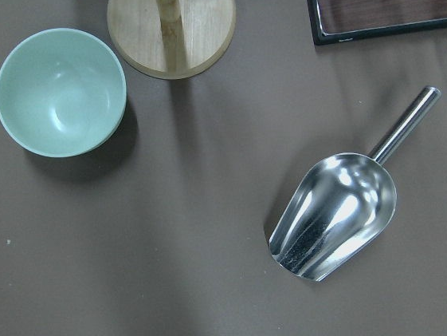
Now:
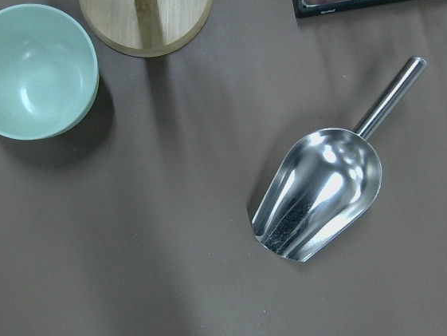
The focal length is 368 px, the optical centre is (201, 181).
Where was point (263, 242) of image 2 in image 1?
[279, 260]
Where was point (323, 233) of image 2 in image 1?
[338, 254]
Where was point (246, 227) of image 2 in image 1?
[263, 245]
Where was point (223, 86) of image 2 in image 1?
[243, 109]
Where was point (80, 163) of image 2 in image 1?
[104, 179]
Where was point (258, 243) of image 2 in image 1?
[274, 262]
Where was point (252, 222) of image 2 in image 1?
[269, 241]
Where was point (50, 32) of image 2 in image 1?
[81, 54]
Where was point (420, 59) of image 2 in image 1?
[434, 89]
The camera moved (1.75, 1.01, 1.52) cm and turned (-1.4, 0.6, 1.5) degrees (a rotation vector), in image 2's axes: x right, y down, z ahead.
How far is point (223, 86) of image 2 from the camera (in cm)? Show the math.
Same point in image 1: (243, 109)
Lens distortion: small
Corrected for the turn = (243, 109) rotated by (1.4, -0.6, -1.5) degrees = (237, 99)
Parallax in x = 237 - 223 = 14 px
Pixels from centre = 237 - 201 = 36 px
Depth = (focal length · move right - pixels from centre · move ahead) / parallax = (368 · 1.75 - 36 · 1.52) / 14 = (644 - 54.72) / 14 = 589.28 / 14 = 42.1 cm
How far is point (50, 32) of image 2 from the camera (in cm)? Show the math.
Same point in image 1: (81, 54)
Lens distortion: small
Corrected for the turn = (81, 54) rotated by (1.4, -0.6, -1.5) degrees = (72, 47)
Parallax in x = 72 - 50 = 22 px
Pixels from centre = 72 - 201 = -129 px
Depth = (focal length · move right - pixels from centre · move ahead) / parallax = (368 · 1.75 - (-129) · 1.52) / 22 = (644 - (-196.08)) / 22 = 840.08 / 22 = 38.2 cm
